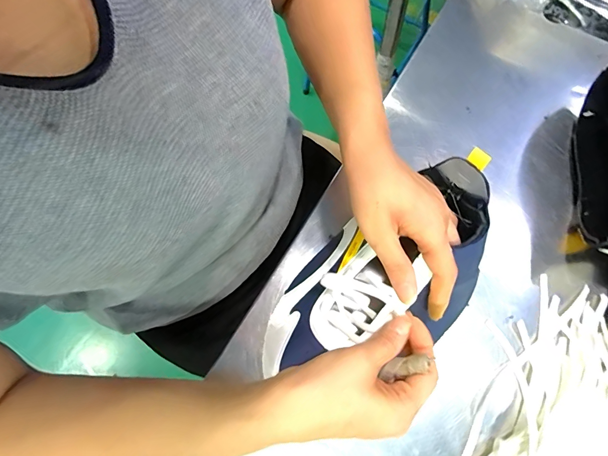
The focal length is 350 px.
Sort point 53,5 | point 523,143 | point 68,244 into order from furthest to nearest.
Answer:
point 523,143
point 68,244
point 53,5

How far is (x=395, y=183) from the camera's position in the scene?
26.1 centimetres

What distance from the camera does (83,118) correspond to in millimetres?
181

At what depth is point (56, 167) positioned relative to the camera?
18.1 cm

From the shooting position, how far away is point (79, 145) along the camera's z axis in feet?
0.603

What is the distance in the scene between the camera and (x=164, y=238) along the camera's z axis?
0.730 feet

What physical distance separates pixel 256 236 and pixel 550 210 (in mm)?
330

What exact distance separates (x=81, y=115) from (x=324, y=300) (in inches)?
8.26

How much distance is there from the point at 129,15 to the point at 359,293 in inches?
9.17

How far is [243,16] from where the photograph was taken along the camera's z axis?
215 mm

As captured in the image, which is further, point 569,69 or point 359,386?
point 569,69

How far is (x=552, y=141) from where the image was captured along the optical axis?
0.393 meters

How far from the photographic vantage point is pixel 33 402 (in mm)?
247

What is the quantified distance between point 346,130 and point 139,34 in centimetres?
15.4

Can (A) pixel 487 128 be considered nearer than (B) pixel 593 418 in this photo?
No

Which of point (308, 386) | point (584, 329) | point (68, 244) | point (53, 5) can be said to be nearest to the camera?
point (53, 5)

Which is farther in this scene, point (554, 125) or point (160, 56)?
point (554, 125)

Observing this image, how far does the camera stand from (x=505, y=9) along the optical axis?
466 mm

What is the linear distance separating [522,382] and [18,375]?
0.413 meters

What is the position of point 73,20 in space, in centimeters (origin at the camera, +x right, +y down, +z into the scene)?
(-10.6, -9.6, 17.4)

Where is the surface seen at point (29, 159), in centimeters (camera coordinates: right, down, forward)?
(-12.5, -3.1, 17.4)

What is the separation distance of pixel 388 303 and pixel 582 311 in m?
0.215

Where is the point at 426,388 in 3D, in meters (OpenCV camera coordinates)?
(0.086, 0.113, 0.238)
